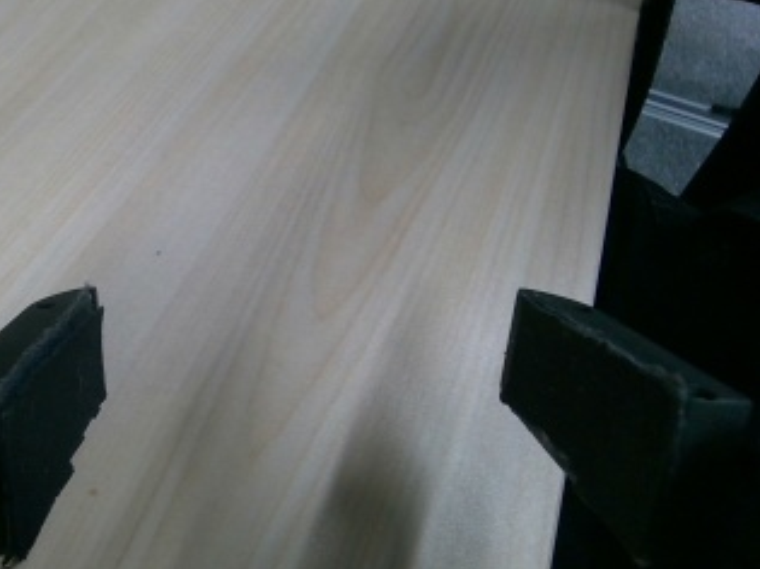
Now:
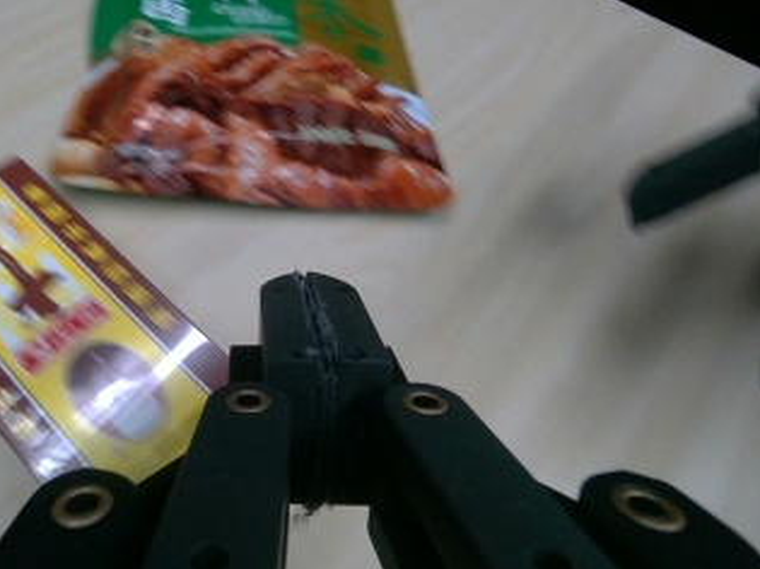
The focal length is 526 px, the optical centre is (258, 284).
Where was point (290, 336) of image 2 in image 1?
on the gripper
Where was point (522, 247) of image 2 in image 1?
out of view
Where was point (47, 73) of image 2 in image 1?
out of view
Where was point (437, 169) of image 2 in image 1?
out of view
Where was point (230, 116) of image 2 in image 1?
out of view
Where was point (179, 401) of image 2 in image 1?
out of view
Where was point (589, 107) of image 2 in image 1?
out of view
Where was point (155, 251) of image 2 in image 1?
out of view
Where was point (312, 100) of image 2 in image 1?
out of view
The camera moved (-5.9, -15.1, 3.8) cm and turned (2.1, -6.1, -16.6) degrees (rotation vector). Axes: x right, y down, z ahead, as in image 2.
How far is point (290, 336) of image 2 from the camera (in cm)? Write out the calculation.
In image 1: it moves with the camera, so can't triangulate
Depth by eye ≈ 8.5 cm
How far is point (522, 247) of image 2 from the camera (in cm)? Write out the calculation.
In image 1: out of view, so can't triangulate
Depth by eye ≈ 21.3 cm
